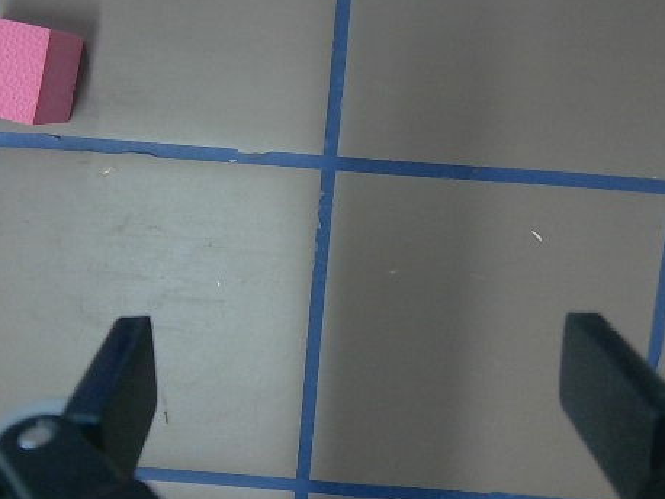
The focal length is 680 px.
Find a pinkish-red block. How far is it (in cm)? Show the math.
Location: (10, 71)
Edges: (1, 118), (20, 23)
Apparent span = √((20 − 1)² + (118 − 23)²) = 97 px
Real span ≈ 5.8 cm
Distance from the camera = focal length × real span / apparent span = 680 × 5.8 / 97 = 40.7 cm
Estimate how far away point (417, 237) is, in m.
0.474
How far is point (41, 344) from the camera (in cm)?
48.7
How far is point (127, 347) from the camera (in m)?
0.128
